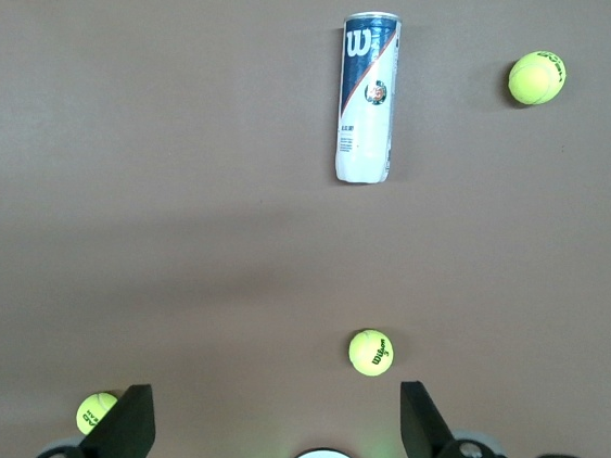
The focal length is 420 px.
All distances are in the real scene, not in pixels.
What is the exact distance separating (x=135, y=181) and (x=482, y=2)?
560 mm

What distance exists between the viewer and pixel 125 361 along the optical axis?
704 millimetres

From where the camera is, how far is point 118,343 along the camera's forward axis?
2.289 feet

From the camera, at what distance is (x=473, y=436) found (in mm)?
714

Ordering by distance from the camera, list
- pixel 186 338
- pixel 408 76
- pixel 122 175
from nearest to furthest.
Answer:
pixel 408 76, pixel 122 175, pixel 186 338

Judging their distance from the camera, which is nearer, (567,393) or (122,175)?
(122,175)

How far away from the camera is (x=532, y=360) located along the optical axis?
26.87 inches

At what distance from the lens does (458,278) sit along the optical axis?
25.89 inches

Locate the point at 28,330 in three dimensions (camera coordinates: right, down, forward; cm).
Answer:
(-46.6, 17.1, 69.8)

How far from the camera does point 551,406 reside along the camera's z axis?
0.70 meters

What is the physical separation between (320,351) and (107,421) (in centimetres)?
59.3

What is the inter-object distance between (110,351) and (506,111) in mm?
731

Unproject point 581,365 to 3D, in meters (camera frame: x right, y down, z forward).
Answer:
(0.454, 0.224, 0.681)

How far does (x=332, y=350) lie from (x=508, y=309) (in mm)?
289

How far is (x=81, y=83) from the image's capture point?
0.61m

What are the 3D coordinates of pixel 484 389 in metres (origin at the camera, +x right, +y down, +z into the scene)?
(0.300, 0.269, 0.696)

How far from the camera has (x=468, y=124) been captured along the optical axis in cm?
61.0

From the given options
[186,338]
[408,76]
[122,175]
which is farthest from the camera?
[186,338]

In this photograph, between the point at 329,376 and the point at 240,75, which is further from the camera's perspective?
the point at 329,376

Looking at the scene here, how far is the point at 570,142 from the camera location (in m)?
0.61

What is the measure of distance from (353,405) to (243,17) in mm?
631

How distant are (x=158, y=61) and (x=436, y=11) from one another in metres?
0.40
